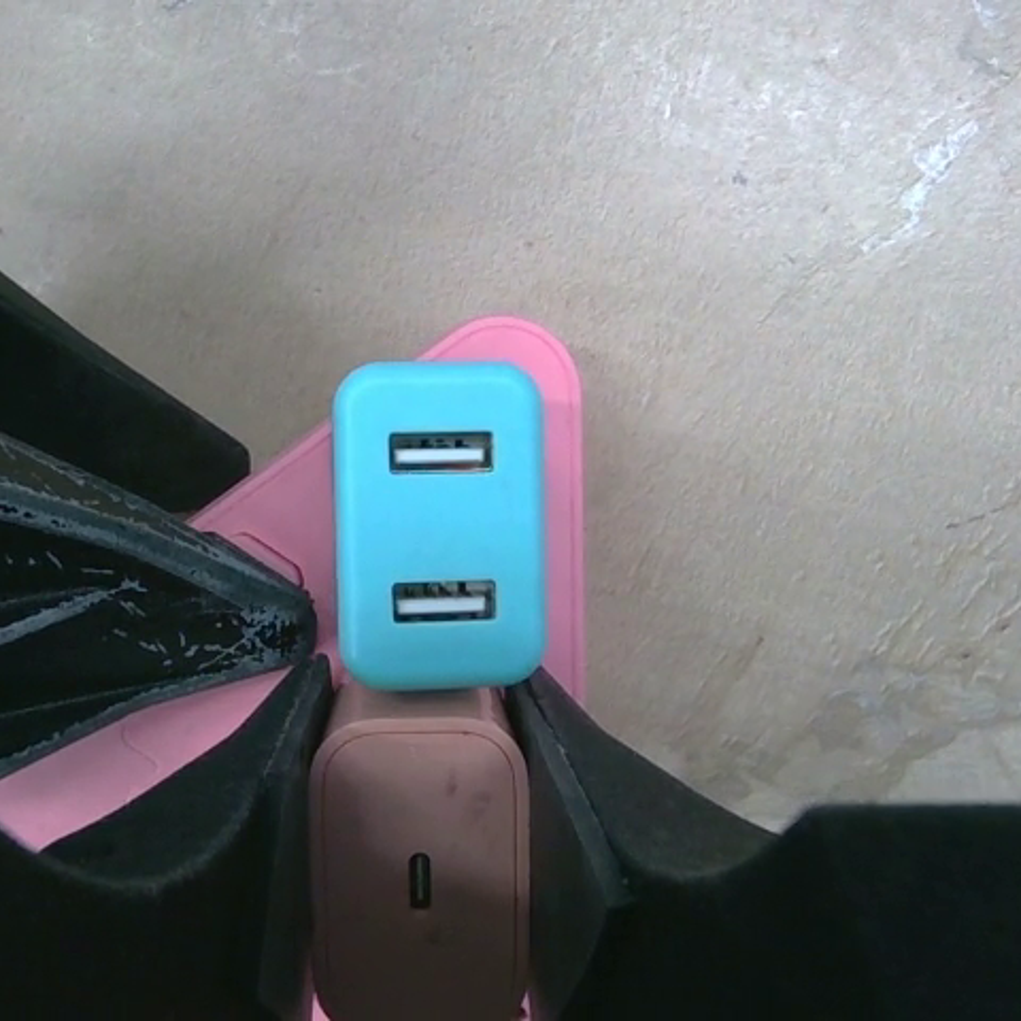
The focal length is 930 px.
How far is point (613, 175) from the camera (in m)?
0.180
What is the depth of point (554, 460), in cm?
15.8
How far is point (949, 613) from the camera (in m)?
0.181
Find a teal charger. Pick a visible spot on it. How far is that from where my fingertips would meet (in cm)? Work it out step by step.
Where the fingertips would meet: at (422, 687), depth: about 14.8 cm
Teal charger: at (439, 420), depth: about 10.9 cm
Ahead = object depth - fingertip depth = 10.9 - 14.8 = -3.9 cm
Right of the fingertips: about 0.2 cm
Down from the fingertips: about -3.8 cm
Distance = sqrt(ahead^2 + right^2 + down^2) = sqrt((-3.9)^2 + 0.2^2 + (-3.8)^2) = 5.4 cm
